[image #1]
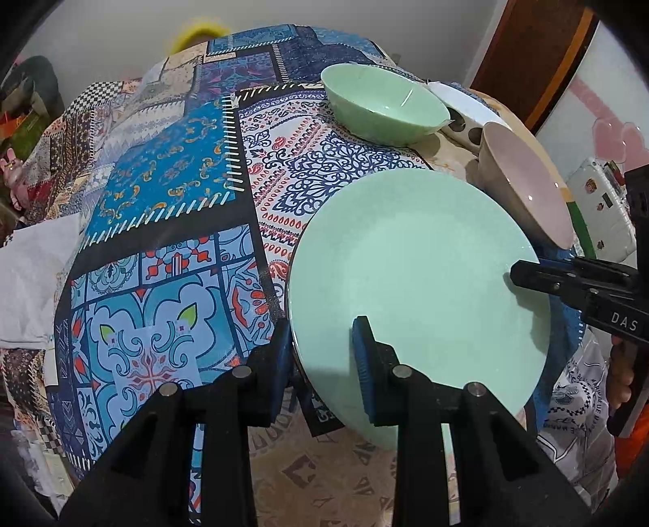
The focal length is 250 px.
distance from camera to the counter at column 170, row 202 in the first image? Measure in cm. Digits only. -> 18.4
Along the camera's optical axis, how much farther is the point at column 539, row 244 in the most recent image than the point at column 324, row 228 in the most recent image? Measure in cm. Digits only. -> 2.8
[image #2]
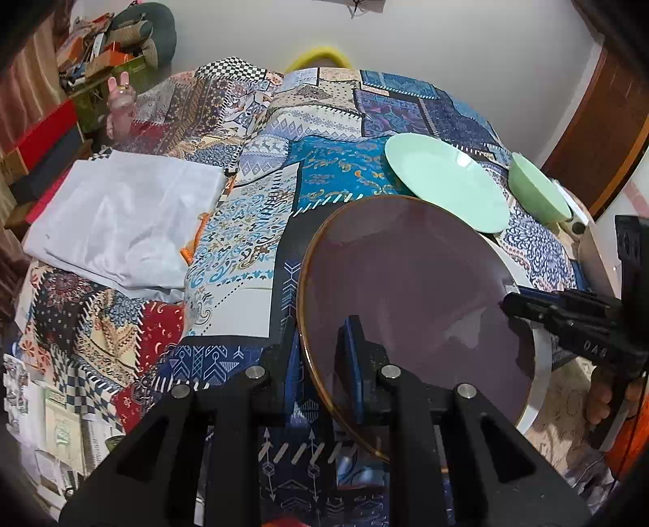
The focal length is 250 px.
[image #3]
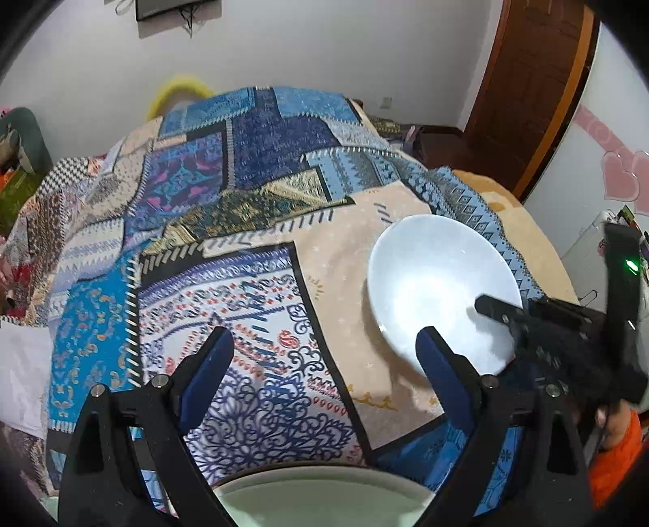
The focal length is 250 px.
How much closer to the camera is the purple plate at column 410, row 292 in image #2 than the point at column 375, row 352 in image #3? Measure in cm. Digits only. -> 2.6
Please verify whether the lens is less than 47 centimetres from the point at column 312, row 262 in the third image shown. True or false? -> true
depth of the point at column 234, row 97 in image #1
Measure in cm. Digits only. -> 25.6
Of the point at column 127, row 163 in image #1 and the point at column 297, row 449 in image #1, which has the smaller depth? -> point at column 297, row 449 in image #1
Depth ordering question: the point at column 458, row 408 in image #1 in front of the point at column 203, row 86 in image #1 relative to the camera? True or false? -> true
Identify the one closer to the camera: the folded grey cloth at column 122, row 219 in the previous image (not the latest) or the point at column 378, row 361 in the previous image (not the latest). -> point at column 378, row 361 in the previous image (not the latest)
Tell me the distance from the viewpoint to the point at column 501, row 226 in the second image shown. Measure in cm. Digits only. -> 23.5
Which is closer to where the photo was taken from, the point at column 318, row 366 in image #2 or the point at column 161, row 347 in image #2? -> point at column 318, row 366 in image #2
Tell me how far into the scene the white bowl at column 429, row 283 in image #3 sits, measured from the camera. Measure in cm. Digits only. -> 21.6
